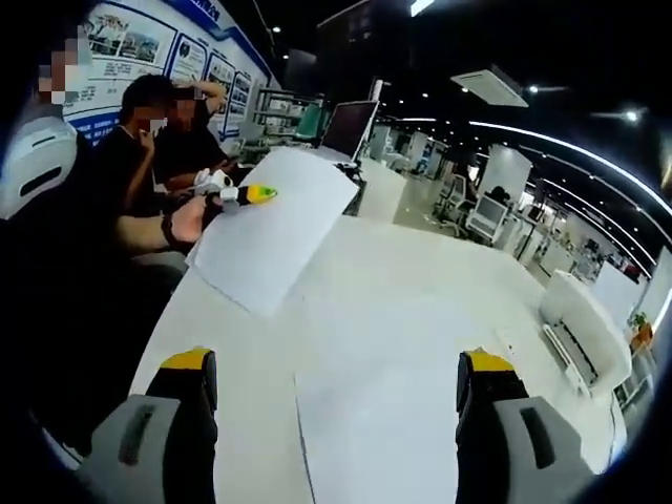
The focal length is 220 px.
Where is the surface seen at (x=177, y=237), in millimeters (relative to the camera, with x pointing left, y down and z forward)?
(291, -31, 330)

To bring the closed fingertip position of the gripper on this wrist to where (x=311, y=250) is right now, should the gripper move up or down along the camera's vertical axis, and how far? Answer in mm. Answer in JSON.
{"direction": "up", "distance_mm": 62}

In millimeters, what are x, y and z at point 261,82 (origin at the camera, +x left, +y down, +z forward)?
(1644, -3811, 3580)

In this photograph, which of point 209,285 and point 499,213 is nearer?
point 209,285

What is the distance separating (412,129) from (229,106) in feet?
13.48

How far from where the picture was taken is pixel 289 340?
25.9cm

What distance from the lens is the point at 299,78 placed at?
3.795ft

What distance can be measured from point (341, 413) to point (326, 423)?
22 millimetres

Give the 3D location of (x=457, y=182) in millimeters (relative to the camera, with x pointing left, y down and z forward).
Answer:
(-2039, -1227, 3194)

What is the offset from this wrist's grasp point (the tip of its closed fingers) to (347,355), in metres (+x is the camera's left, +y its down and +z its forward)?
(-0.002, 0.072, 0.131)

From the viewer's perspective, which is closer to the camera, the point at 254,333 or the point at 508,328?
the point at 254,333

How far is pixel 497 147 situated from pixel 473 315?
6.96 meters

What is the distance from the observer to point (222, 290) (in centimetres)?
29.5

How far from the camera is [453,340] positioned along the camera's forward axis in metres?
0.31

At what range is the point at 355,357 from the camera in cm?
25.8

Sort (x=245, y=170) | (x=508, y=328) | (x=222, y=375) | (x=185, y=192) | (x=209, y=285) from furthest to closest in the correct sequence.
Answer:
(x=245, y=170) > (x=185, y=192) > (x=508, y=328) > (x=209, y=285) > (x=222, y=375)

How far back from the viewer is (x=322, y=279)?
381 mm

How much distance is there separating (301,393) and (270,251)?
0.665 ft

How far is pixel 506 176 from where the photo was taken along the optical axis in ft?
15.40

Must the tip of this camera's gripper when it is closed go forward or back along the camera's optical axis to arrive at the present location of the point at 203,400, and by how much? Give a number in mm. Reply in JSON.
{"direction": "back", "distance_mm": 67}

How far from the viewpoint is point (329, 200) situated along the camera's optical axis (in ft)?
1.20

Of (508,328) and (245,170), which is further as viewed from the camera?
(245,170)

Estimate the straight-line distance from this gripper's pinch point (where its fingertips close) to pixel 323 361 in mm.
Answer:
140

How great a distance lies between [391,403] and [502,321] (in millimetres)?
358

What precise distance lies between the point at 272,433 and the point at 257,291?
0.19 metres

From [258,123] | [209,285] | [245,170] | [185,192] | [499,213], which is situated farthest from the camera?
[258,123]

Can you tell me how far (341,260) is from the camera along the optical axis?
0.45m
